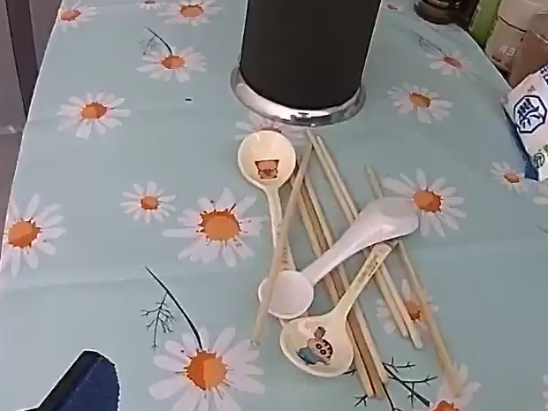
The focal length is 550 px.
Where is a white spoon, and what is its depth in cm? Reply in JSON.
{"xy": [341, 254], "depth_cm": 33.7}
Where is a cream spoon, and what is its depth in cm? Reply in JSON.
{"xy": [266, 162], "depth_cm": 40.1}
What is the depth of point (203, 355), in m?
0.289
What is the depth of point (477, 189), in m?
0.433
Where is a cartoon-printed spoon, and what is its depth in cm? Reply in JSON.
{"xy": [319, 343], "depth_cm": 30.7}
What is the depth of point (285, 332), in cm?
29.6
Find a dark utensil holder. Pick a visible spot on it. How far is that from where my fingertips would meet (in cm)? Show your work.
Where the fingertips would meet: at (342, 346), depth ≈ 13.1 cm
Dark utensil holder: at (315, 7), depth ≈ 38.0 cm
Ahead = object depth − fingertip depth = 38.0 − 13.1 = 24.9 cm
Right of the fingertips ≈ -2.1 cm
Down from the fingertips ≈ -17.8 cm
Straight-line distance = √(ahead² + right² + down²) = √(24.9² + (-2.1)² + (-17.8)²) = 30.7 cm
